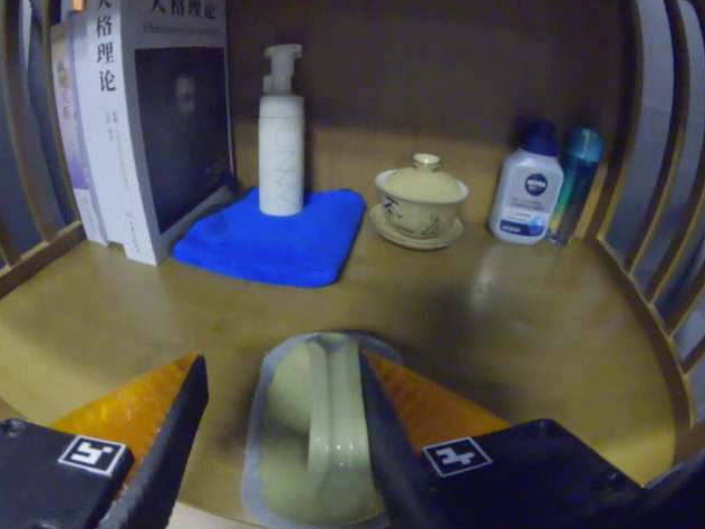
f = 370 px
Give me the depth of the surface at column 162, row 3. Answer in cm.
17.6 cm

Estimate the distance from the camera to the white pump bottle seen at column 280, row 135. Answer in cm.
30.5 cm

Estimate the camera's range to the folded blue cloth seen at column 271, row 240. Answer in cm.
28.4 cm

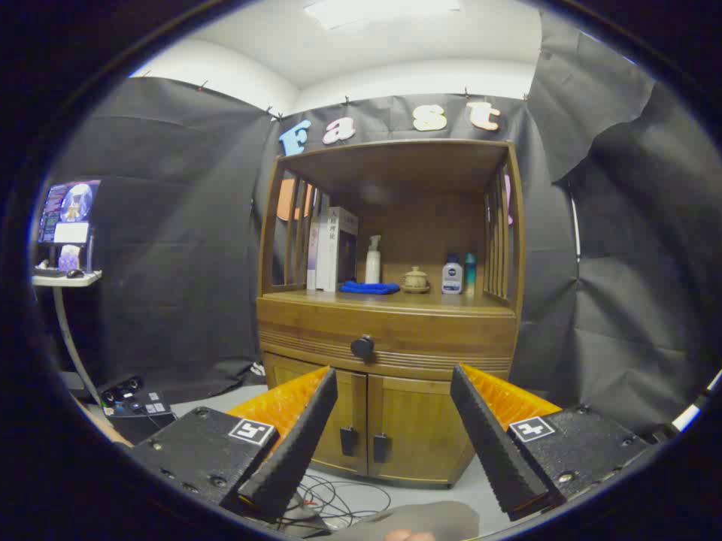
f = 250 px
Give me the depth of the white spray bottle seen at column 373, row 260. Answer in cm.
76.5 cm

Estimate the distance from the camera to the round dark knob seen at column 362, row 346. Answer in cm.
40.2 cm

Estimate the camera's range to the small lidded pot seen at column 416, row 280. Answer in cm.
69.3 cm

